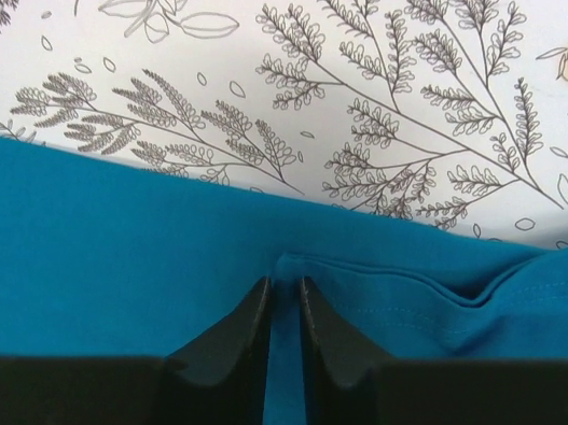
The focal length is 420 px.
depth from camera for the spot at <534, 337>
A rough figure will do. 14 centimeters from the camera.
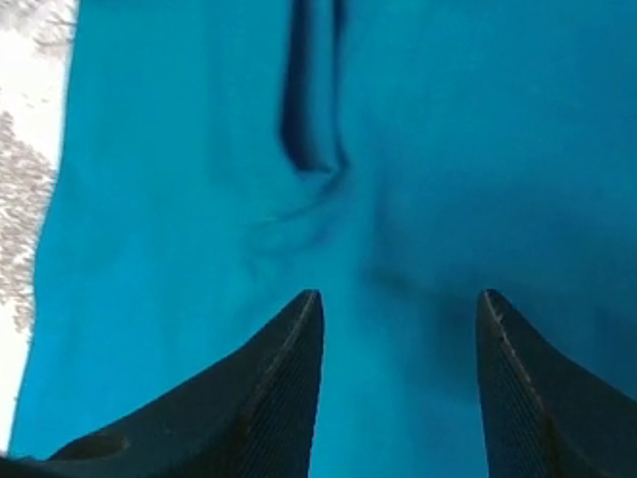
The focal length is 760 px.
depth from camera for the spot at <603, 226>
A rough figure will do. 14 centimeters from the camera.
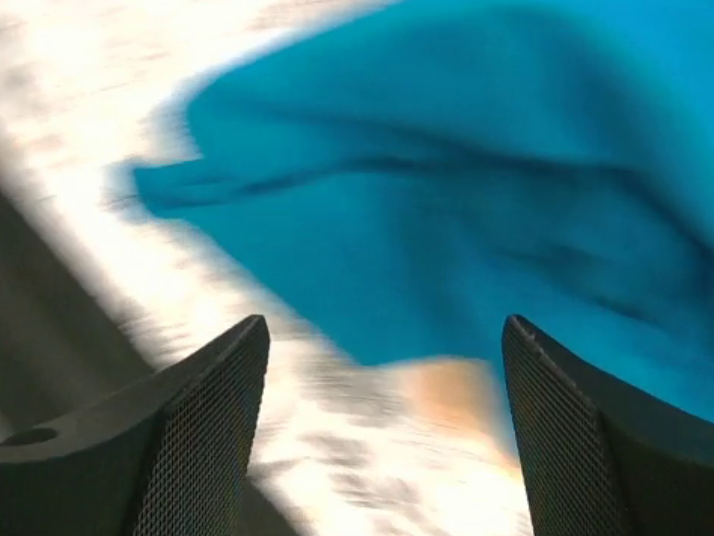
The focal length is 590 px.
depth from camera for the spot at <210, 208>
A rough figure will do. 27 centimeters from the camera.
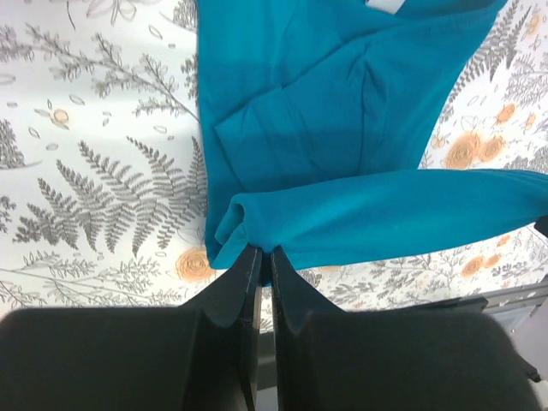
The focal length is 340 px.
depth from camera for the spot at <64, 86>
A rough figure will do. 19 centimeters from the camera.
